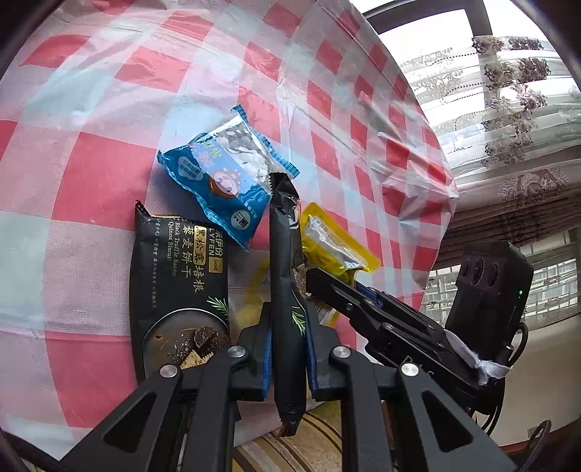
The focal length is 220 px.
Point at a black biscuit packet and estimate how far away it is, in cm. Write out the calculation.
Pixel: (283, 232)
Opposite edges: (271, 304), (303, 304)
Apparent span = 303 - 271 = 32 px
True span: about 1.4 cm
Distance = focal length * true span / apparent span = 220 * 1.4 / 32 = 9.6 cm
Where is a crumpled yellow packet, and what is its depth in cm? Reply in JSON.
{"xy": [334, 246], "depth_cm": 16.0}
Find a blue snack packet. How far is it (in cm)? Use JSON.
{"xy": [225, 181], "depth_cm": 12.7}
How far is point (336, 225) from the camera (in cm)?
16.6
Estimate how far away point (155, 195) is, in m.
0.111
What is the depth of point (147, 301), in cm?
8.9
